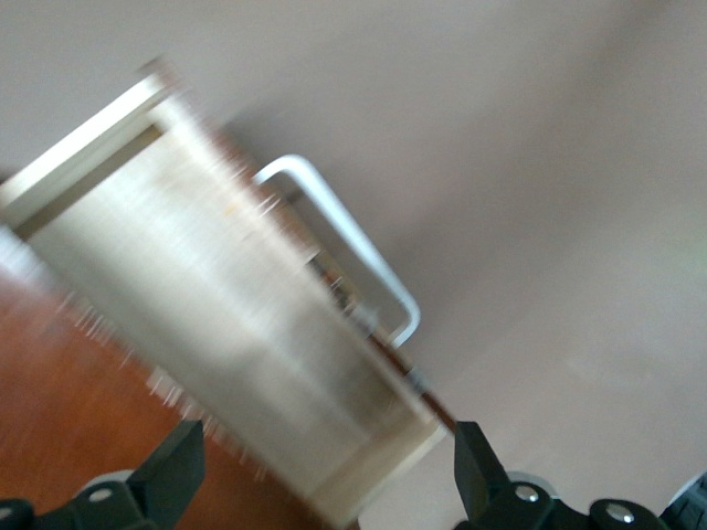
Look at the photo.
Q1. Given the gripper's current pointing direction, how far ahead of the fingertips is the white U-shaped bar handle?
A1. Around 151 mm

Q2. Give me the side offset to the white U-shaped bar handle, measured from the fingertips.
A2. 31 mm left

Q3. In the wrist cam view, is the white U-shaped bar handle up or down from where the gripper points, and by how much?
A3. 122 mm up

